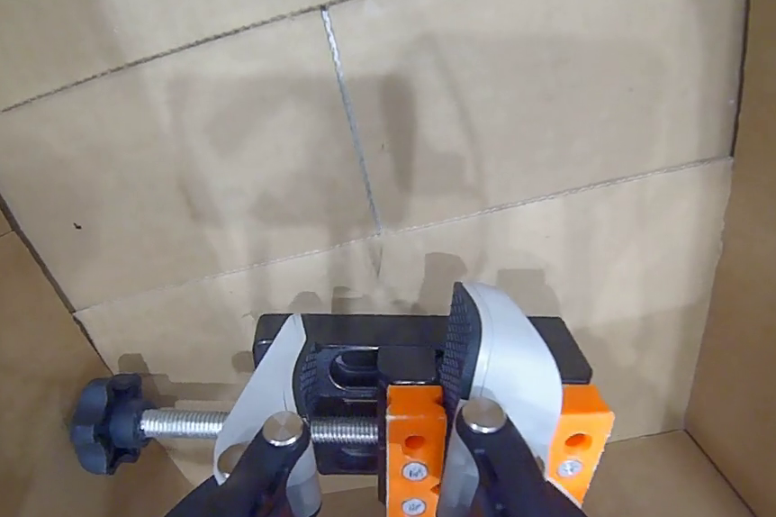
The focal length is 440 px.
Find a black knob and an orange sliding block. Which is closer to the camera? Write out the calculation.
Black knob: pixel (106, 439), depth ≈ 14.5 cm
Orange sliding block: pixel (414, 415), depth ≈ 10.3 cm
Comparison: 10.3 < 14.5
Answer: orange sliding block
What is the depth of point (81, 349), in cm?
15.1
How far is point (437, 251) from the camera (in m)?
0.147
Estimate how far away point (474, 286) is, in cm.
11.1
